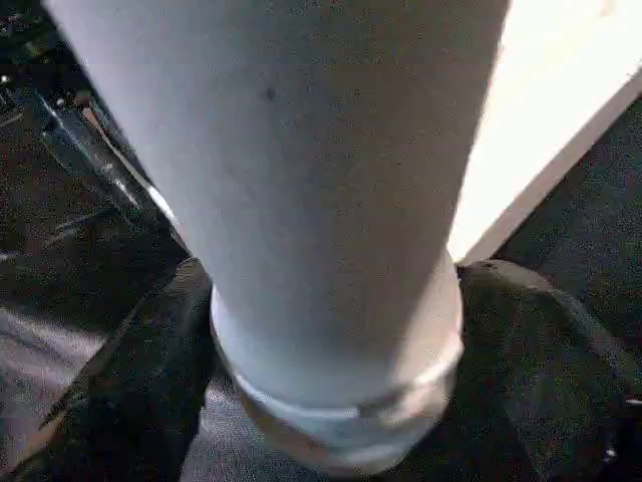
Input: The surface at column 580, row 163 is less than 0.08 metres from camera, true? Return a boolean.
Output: False
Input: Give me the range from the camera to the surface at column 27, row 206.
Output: About 0.214 metres.
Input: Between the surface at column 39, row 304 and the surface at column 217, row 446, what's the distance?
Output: About 0.107 metres.
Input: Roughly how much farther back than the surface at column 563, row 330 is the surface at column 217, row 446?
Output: About 0.074 metres.
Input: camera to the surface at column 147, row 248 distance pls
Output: About 0.194 metres.
